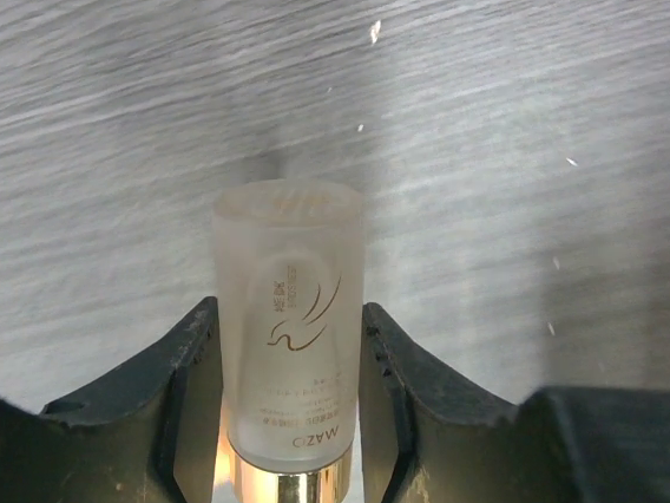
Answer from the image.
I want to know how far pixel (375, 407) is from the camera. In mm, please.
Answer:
about 99 mm
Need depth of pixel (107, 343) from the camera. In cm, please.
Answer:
about 18.6 cm
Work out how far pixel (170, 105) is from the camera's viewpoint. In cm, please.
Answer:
about 15.3 cm
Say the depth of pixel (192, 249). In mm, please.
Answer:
about 173 mm
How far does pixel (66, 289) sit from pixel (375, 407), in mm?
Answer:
about 131 mm
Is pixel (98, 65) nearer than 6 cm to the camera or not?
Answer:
no
